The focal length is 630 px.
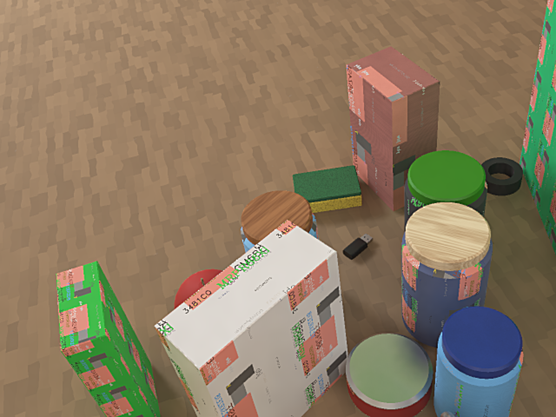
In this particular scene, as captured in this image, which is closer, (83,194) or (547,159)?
(547,159)

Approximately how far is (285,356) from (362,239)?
0.263 meters

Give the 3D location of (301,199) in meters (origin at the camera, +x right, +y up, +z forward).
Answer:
(0.025, 0.009, 0.654)

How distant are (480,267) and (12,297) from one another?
571mm

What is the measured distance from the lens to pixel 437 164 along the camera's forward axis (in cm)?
67.9

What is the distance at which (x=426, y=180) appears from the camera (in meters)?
0.665

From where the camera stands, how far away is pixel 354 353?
2.096 feet

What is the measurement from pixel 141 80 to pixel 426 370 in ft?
2.459

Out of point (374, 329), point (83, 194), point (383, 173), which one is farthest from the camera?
point (83, 194)

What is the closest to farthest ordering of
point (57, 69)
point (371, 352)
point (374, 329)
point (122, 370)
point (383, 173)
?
1. point (122, 370)
2. point (371, 352)
3. point (374, 329)
4. point (383, 173)
5. point (57, 69)

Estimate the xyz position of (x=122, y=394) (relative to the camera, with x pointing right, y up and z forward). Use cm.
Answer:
(-14.2, -17.1, 57.9)

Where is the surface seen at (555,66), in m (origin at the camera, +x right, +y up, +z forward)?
(0.297, 0.152, 0.676)

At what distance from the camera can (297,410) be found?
623 millimetres

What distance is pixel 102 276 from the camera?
22.97 inches

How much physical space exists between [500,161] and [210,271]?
410 mm

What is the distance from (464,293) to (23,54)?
3.358 feet

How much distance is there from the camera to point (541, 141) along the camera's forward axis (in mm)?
745

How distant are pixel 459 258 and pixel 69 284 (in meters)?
0.350

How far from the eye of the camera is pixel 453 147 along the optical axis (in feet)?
2.916

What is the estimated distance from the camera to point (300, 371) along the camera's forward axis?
58.8 centimetres

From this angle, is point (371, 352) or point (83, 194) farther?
point (83, 194)

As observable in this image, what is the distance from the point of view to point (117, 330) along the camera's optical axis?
1.879 feet

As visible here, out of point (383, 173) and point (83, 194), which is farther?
point (83, 194)
